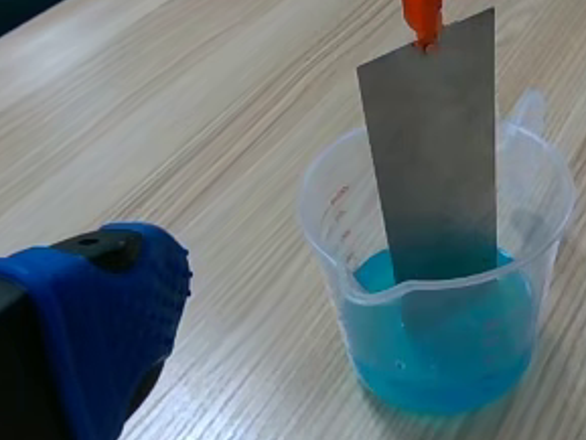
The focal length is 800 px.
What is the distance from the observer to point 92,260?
0.320 feet

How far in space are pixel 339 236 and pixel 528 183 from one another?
7.4 centimetres

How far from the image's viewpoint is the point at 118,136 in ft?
1.58

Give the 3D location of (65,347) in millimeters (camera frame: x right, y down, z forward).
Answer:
(-24, 14, 93)

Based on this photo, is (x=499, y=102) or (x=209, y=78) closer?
(x=499, y=102)

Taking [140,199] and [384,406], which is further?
[140,199]

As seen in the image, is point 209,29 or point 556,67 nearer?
point 556,67

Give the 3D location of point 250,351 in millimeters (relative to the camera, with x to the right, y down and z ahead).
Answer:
(-17, 55, 342)

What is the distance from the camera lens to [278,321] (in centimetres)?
35.1

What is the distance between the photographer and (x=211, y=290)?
0.37 m

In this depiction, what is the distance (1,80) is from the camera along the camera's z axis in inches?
21.62

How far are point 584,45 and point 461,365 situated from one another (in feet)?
0.95

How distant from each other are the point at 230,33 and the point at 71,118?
0.404 feet

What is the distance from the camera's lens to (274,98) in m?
0.49

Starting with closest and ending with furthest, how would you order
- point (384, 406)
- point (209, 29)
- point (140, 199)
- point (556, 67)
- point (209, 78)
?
point (384, 406) < point (140, 199) < point (556, 67) < point (209, 78) < point (209, 29)

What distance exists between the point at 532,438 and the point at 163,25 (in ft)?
1.33

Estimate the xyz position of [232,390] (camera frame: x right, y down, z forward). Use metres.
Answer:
(-0.023, 0.068, 0.328)

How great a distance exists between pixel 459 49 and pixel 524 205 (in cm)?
9.7

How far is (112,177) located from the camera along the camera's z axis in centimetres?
45.2

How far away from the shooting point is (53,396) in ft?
0.31

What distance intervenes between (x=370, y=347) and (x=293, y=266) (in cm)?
10.3

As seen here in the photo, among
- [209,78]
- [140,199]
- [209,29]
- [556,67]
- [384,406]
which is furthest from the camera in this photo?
[209,29]

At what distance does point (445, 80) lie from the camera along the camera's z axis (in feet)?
0.76
